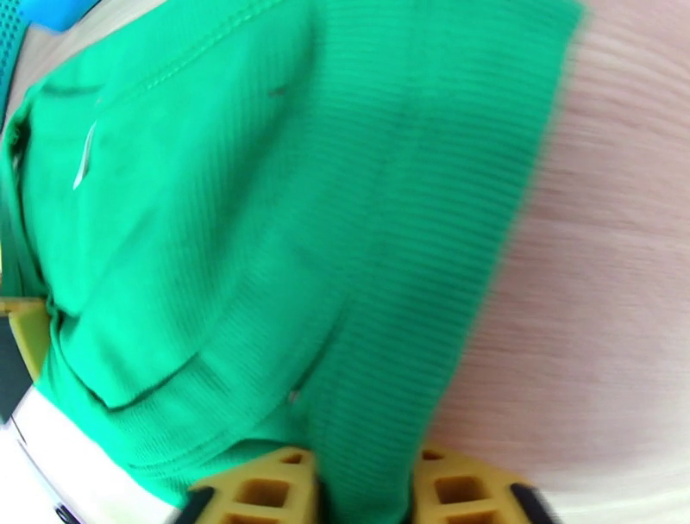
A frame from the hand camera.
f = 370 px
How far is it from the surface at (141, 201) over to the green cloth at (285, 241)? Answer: 5.6 centimetres
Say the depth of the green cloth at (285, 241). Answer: 8.3 centimetres
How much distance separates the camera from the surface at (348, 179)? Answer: 7.7 centimetres
